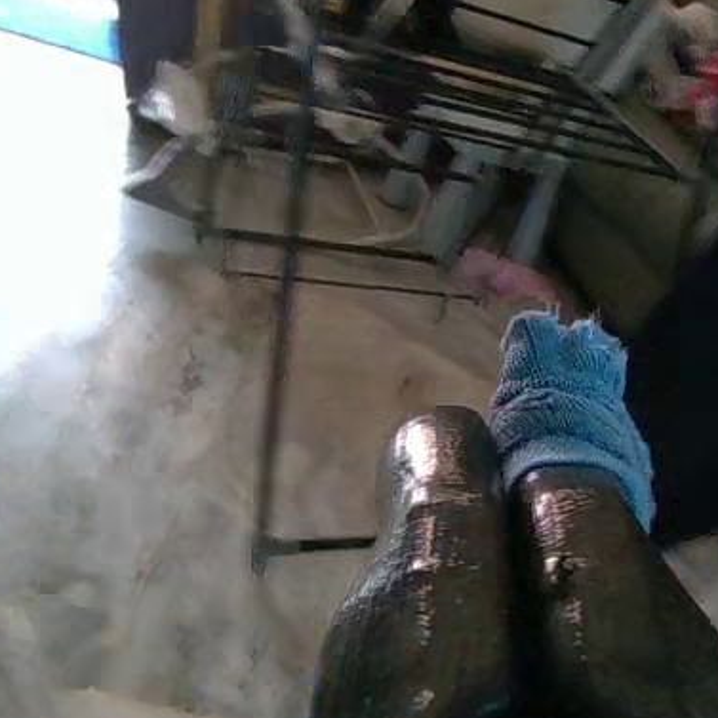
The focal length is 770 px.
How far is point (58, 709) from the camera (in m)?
0.776
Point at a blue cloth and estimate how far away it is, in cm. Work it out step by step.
Position in the image: (557, 406)
Opposite edges: (492, 402), (634, 427)
Apparent size = √((634 − 492)² + (427 − 402)²) = 144 px
Physical size ≈ 1.8 cm
Distance from the camera = focal length × physical size ÷ apparent size = 770 × 1.8 ÷ 144 = 9.6 cm
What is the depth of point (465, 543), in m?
0.069
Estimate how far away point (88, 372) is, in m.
1.133
